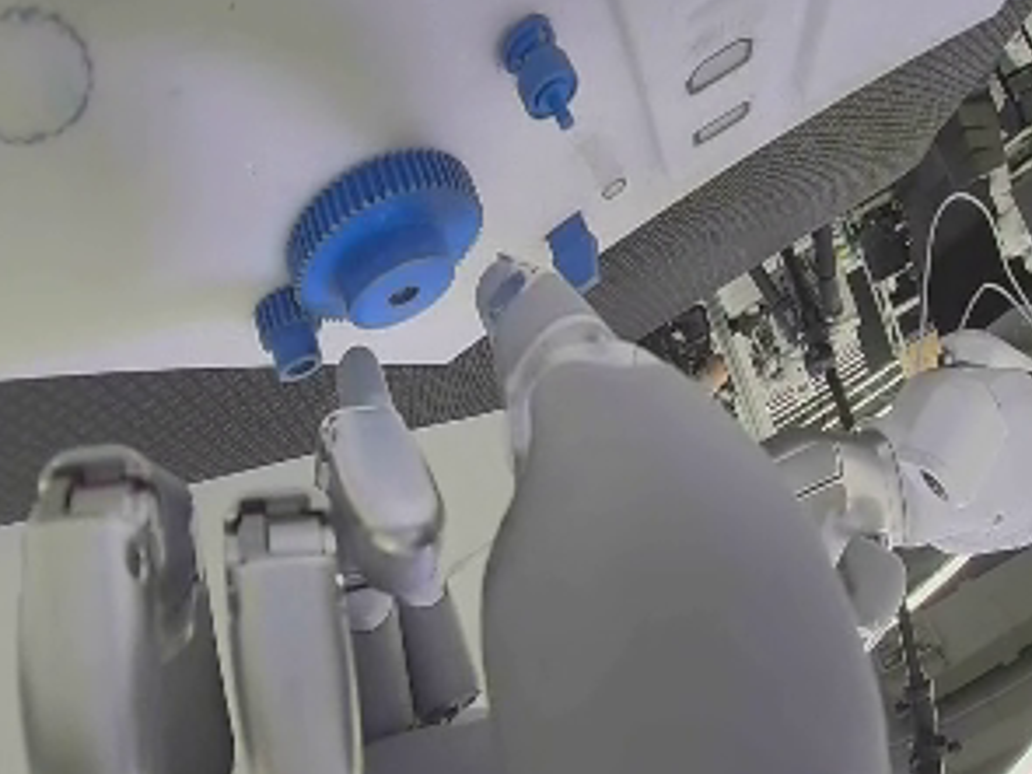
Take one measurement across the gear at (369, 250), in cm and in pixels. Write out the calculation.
Physical span ~ 5.7 cm
Edge pixels: (300, 292), (474, 187)
Span in the image = sqrt((474 - 300)**2 + (292 - 187)**2) = 203 px
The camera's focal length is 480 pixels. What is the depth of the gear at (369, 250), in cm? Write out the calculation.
Distance = focal length * physical span / span in the image = 480 * 5.7 / 203 = 13.5 cm
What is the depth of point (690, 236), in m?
0.319
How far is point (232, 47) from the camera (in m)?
0.068
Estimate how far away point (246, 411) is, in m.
0.232
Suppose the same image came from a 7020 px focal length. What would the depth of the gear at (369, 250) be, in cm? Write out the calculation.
Distance = focal length * physical span / span in the image = 7020 * 5.7 / 203 = 197.1 cm
